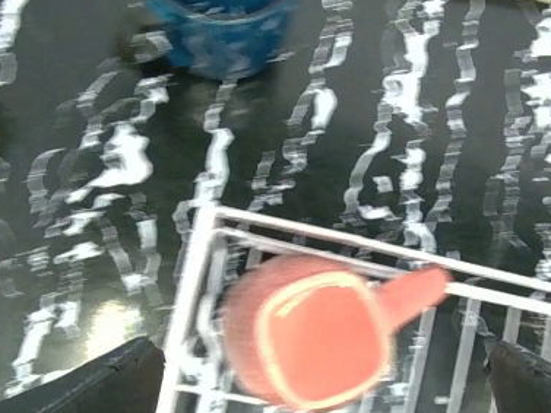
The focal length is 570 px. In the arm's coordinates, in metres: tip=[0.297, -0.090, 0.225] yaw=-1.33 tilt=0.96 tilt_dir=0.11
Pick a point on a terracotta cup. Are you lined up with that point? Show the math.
Terracotta cup: at (309, 330)
Going straight down, the gripper lands at: (295, 345)
Offset right in the picture ≈ 0.004 m
Offset up in the picture ≈ 0.005 m
Picture right, in the arm's axes = (cos(yaw), sin(yaw)) = (cos(-1.33), sin(-1.33)) = (0.238, -0.971)
Picture up, in the arm's axes = (-sin(yaw), cos(yaw)) = (0.971, 0.238)
Move = offset right × picture right + offset up × picture up = 0.004 × (0.238, -0.971) + 0.005 × (0.971, 0.238) = (0.006, -0.003) m
Target = tip + move = (0.297, -0.090) + (0.006, -0.003) = (0.303, -0.093) m
Length of the move = √(0.006² + (-0.003)²) = 0.007 m
Lined up (within 0.02 m)? 0.007 < 0.02, so yes
